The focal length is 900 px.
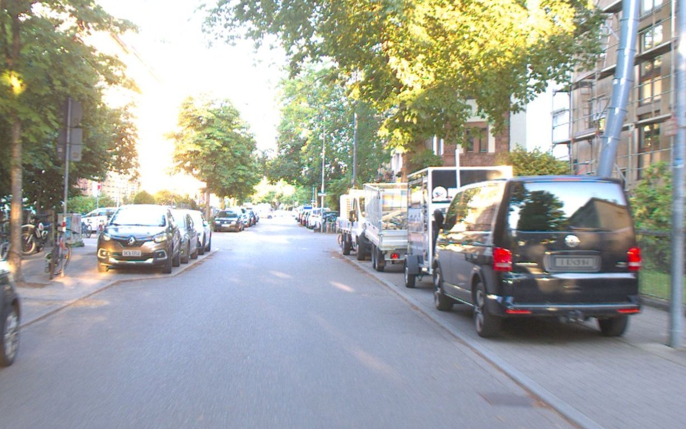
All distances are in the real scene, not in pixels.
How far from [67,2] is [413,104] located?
9939 millimetres

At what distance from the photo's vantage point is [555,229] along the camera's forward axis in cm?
1089

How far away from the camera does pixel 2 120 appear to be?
59.6 feet

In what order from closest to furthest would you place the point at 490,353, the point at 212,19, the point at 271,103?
the point at 490,353 → the point at 212,19 → the point at 271,103

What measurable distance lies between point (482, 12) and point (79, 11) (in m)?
9.95

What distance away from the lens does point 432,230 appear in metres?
17.0

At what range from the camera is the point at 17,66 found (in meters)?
17.0

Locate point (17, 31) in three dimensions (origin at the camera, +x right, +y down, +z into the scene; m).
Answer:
(-6.19, -3.32, 16.90)

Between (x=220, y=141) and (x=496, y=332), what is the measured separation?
51801 mm

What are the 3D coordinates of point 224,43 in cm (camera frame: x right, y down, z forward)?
(-325, -448, 2458)

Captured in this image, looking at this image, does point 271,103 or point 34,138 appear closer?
point 34,138

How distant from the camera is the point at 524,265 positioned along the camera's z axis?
10.8m

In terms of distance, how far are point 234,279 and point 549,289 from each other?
10284 mm

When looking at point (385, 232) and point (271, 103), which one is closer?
point (385, 232)

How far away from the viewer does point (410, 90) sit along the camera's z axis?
88.2 ft

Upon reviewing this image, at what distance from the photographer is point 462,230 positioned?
1303 centimetres

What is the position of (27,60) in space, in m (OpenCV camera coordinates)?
(-6.81, -3.17, 19.18)

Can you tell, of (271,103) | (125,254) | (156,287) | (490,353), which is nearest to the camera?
(490,353)

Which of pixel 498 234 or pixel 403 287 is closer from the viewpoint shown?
pixel 498 234

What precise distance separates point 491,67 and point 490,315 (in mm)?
15619

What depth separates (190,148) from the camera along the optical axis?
6073cm

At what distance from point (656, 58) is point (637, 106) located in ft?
5.78

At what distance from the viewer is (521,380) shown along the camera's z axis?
28.7ft
